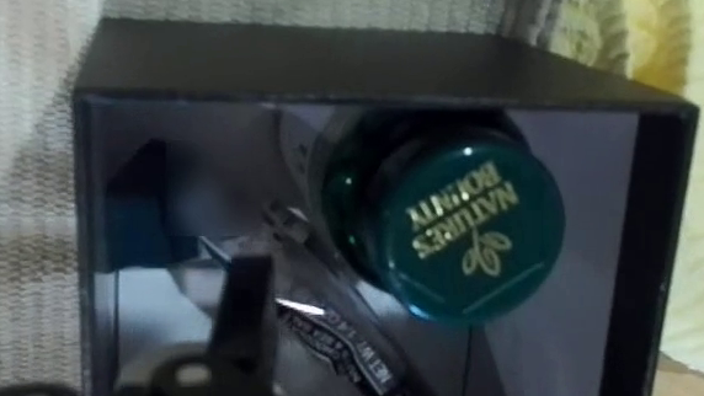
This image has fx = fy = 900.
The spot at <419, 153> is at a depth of 17 centimeters.
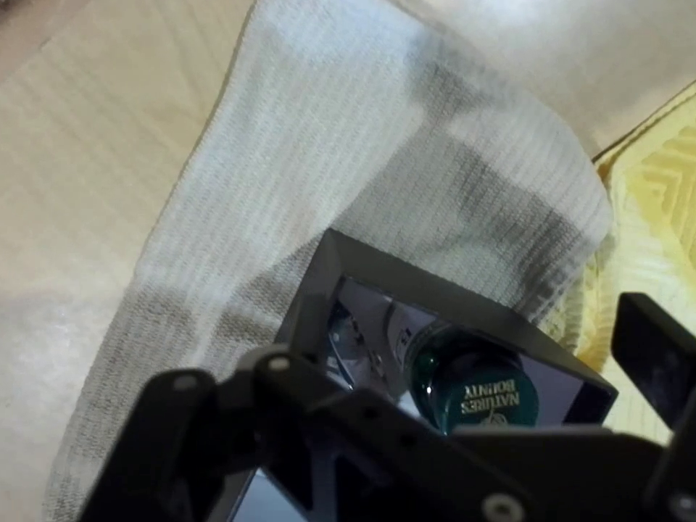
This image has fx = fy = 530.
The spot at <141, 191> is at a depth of 28 centimeters.
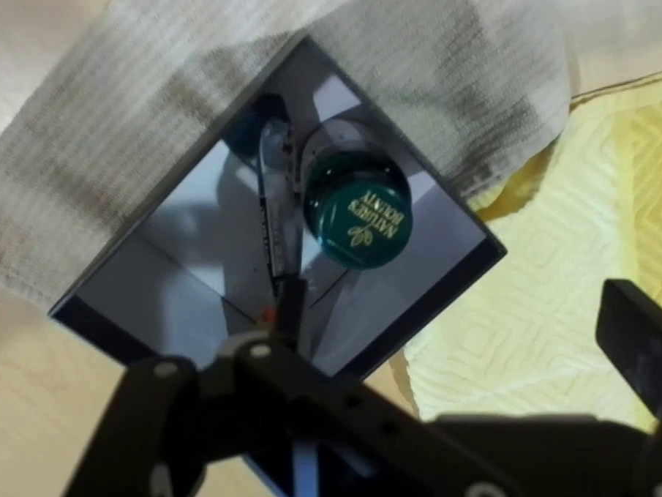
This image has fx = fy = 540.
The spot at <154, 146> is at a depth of 31 centimeters.
